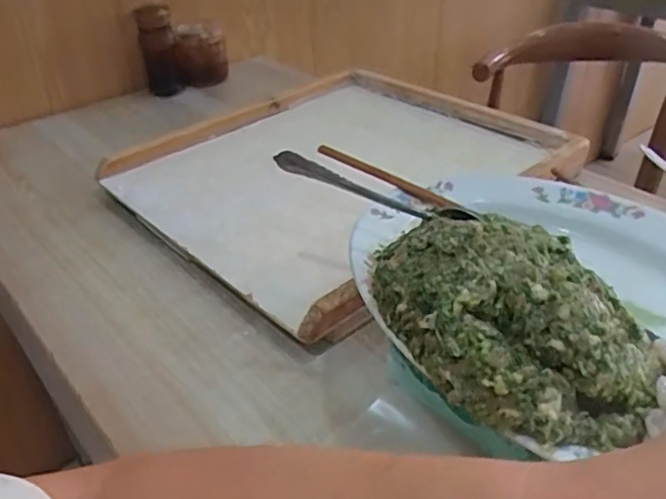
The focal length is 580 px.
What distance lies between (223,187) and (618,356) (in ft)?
1.484

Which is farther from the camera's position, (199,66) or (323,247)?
(199,66)

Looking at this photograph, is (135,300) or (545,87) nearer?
(135,300)

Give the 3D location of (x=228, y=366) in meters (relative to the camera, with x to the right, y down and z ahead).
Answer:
(-0.084, 0.094, 0.470)

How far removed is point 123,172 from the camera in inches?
26.31

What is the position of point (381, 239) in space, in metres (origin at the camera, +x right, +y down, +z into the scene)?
(0.036, -0.007, 0.435)

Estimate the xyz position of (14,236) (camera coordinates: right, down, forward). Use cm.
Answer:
(-34.3, -1.4, 62.8)

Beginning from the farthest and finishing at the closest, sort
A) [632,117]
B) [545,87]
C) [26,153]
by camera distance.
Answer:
[632,117] → [545,87] → [26,153]

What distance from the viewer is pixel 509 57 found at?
1104 mm

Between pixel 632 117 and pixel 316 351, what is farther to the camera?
pixel 632 117

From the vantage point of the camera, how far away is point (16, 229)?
64.1 centimetres

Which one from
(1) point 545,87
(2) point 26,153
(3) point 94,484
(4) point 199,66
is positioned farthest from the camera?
(1) point 545,87

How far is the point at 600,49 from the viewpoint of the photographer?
3.707 ft

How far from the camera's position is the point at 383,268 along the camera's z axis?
361 millimetres

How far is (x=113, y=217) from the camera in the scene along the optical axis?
25.13 inches

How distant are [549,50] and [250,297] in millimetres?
897

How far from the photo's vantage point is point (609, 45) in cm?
112.3

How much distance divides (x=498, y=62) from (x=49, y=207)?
835mm

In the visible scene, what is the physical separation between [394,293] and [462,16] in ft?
4.286

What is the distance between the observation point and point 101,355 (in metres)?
0.499

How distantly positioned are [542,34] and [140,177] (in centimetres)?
81.1

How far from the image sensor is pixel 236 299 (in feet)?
1.722

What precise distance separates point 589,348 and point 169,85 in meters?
0.766
